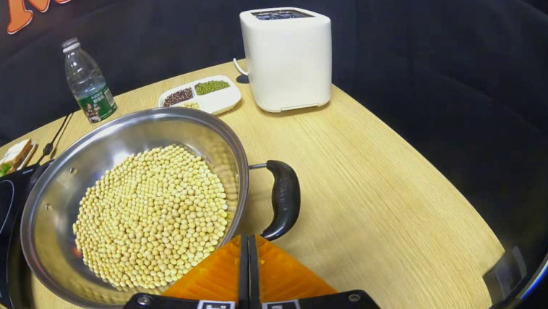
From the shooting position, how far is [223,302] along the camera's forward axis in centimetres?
6.9

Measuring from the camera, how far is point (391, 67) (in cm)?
62.5

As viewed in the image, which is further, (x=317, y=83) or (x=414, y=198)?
(x=317, y=83)

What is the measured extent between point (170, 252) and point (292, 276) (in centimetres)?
13.5

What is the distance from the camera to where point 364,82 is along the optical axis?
74.1 cm

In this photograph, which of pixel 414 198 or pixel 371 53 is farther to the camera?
pixel 371 53

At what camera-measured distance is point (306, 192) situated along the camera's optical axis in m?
0.248

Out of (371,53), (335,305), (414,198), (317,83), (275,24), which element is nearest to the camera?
(335,305)

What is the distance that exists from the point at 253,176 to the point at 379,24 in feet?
2.167

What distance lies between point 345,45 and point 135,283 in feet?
2.759

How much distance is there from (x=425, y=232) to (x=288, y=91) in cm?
27.4

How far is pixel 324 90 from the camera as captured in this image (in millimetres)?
332

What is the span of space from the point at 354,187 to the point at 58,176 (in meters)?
0.367

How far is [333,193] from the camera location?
243 mm

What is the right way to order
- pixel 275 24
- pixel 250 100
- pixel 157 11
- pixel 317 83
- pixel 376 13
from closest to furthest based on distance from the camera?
1. pixel 275 24
2. pixel 317 83
3. pixel 250 100
4. pixel 157 11
5. pixel 376 13

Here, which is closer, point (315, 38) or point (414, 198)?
point (414, 198)

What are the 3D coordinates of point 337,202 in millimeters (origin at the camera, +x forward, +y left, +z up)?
(235, -68, -57)

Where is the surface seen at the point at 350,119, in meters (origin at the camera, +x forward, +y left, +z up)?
(0.339, -0.119, 0.059)

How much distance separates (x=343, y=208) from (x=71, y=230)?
0.319 metres

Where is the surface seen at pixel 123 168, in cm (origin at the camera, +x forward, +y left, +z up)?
(25.3, 19.1, -2.5)

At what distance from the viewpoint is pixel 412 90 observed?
0.612 meters

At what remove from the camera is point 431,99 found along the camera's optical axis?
574mm

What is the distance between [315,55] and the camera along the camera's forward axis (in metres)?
0.287
